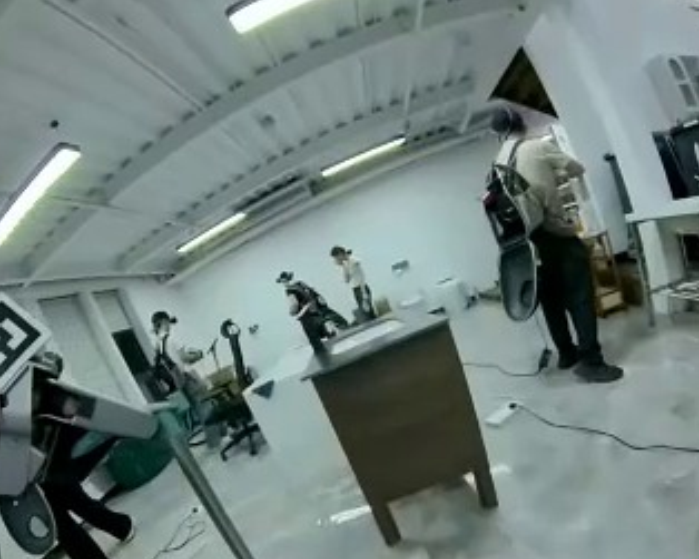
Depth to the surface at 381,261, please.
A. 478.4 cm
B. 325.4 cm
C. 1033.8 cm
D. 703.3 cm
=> A.
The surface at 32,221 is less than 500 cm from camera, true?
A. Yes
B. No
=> A.
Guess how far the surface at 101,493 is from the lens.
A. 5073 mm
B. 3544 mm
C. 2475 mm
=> C.
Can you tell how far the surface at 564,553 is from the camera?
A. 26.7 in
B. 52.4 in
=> A.
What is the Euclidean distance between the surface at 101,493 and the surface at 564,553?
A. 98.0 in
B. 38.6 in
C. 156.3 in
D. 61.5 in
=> C.
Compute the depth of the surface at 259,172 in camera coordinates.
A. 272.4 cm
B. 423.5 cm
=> B.
